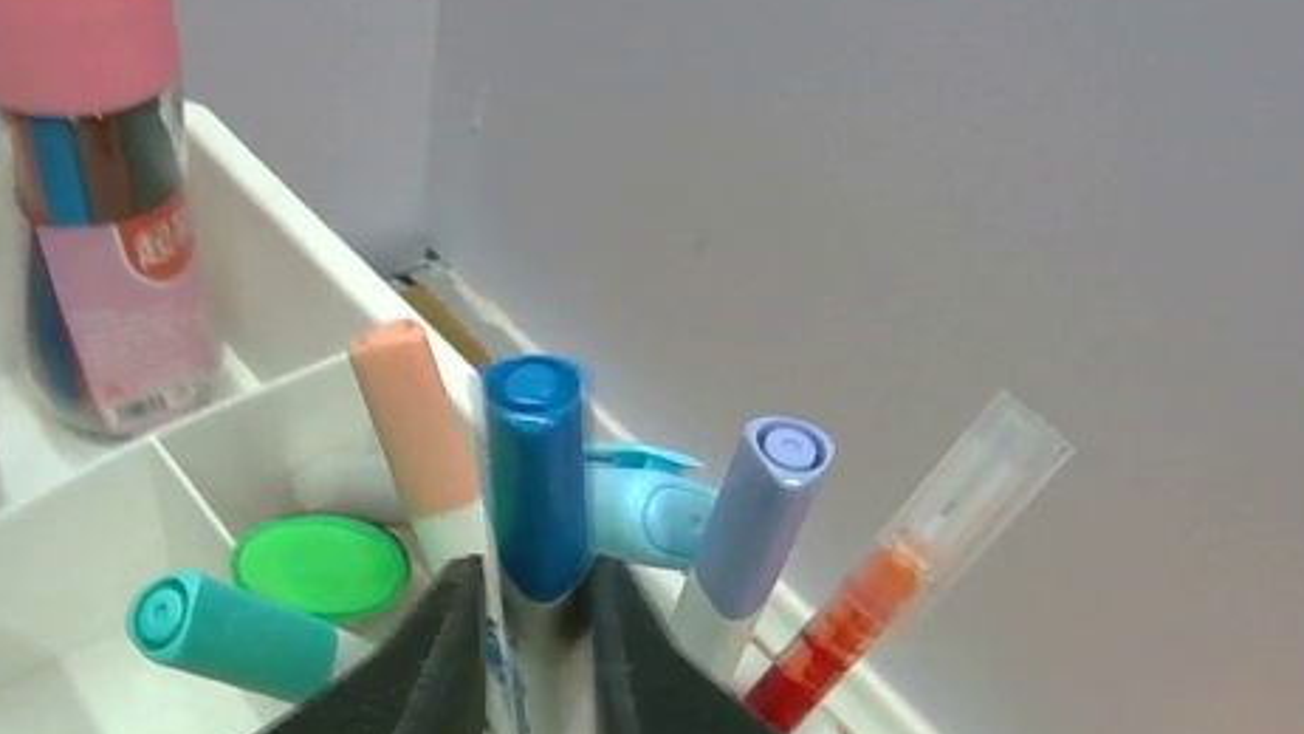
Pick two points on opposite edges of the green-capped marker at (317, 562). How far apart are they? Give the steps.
Actual size ≈ 2.9 cm
Edges: (241, 539), (403, 588)
Apparent size = √((403 − 241)² + (588 − 539)²) = 169 px
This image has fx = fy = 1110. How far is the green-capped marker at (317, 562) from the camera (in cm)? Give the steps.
Depth = focal length × actual size / apparent size = 1110 × 2.9 / 169 = 19.0 cm
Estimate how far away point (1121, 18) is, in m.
0.335
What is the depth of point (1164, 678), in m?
0.404
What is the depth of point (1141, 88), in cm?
33.7
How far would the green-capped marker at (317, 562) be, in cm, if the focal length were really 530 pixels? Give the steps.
Depth = focal length × actual size / apparent size = 530 × 2.9 / 169 = 9.1 cm
